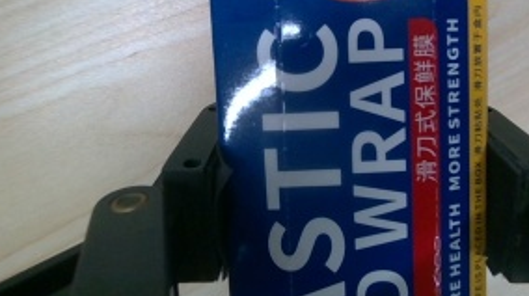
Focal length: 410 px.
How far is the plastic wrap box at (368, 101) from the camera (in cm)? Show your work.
True size ≈ 5.3 cm
Edge pixels: (216, 104), (486, 99)
Size in the image = √((486 - 216)² + (104 - 99)²) = 270 px
Depth = focal length · true size / size in the image = 410 · 5.3 / 270 = 8.0 cm
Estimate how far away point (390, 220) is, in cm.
8.0
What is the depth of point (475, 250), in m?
0.082
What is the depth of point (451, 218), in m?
0.081
